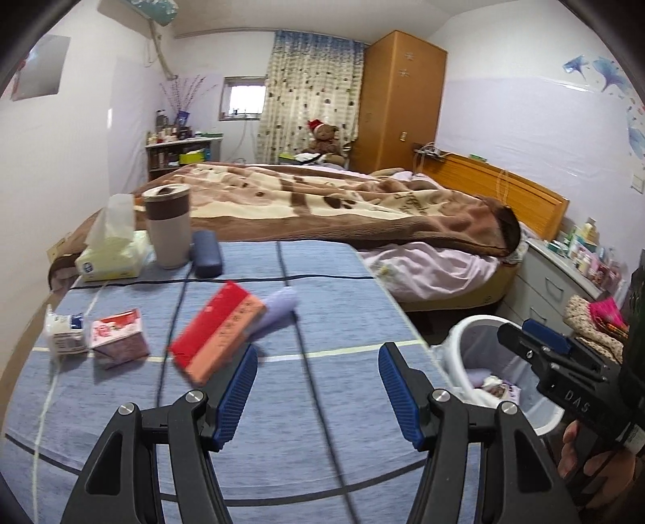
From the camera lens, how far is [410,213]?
3.334 ft

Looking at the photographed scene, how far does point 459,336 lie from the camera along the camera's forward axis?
30.8cm

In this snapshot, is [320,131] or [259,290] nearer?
[259,290]

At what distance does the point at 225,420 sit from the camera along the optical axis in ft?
0.233

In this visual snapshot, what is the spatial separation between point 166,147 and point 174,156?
0.131 meters

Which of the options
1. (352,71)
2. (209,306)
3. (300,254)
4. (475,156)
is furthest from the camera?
(352,71)

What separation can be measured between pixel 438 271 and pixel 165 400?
0.706 metres

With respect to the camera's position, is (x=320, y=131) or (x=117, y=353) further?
(x=320, y=131)

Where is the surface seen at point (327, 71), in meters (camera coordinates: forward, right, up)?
(1.883, 0.082, 2.196)

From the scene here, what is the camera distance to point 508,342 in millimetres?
142

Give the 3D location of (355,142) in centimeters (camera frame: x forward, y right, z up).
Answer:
(228.1, 36.9, 147.5)

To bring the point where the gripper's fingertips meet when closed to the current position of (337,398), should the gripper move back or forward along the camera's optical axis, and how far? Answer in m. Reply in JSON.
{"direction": "forward", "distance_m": 0.093}

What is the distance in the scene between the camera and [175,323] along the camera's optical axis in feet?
0.887

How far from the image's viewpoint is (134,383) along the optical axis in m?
0.188

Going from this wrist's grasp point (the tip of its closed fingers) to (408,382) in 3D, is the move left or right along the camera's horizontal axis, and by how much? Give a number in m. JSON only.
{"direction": "right", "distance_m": 0.032}

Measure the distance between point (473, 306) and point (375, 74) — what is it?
2.192 meters

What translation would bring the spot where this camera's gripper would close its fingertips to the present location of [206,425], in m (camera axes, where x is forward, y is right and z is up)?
(-0.066, -0.036, -0.011)

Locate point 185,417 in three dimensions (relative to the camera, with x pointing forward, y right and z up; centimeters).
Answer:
(6.3, -4.3, -4.3)

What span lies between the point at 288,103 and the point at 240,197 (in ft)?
6.201

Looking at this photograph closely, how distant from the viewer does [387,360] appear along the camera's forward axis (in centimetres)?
10.0

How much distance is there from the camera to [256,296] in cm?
34.0

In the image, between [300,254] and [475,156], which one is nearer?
[300,254]

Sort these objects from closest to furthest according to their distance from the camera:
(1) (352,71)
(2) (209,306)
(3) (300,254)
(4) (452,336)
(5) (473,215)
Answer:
(2) (209,306), (4) (452,336), (3) (300,254), (5) (473,215), (1) (352,71)

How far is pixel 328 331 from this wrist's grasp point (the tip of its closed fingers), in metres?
0.171

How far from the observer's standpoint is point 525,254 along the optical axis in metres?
0.730

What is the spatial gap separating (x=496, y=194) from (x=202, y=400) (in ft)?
5.434

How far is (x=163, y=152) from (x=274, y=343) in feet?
8.019
